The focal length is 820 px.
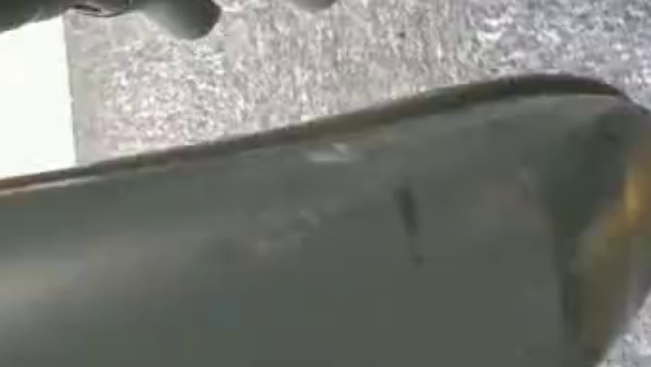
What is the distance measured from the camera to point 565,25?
706mm

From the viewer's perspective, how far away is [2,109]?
1457 mm

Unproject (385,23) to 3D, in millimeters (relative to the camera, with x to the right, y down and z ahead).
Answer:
(63, -171, 879)

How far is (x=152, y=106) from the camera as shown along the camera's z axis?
4.327ft

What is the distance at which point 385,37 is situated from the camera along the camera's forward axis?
0.882 metres

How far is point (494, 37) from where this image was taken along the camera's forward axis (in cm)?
77.0

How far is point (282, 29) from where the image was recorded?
3.347 ft

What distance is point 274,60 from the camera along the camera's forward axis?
104.3cm

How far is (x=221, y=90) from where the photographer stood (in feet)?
3.780

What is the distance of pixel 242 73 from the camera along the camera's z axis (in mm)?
1106

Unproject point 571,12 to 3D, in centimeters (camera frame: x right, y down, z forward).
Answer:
(20.7, -14.5, 70.0)
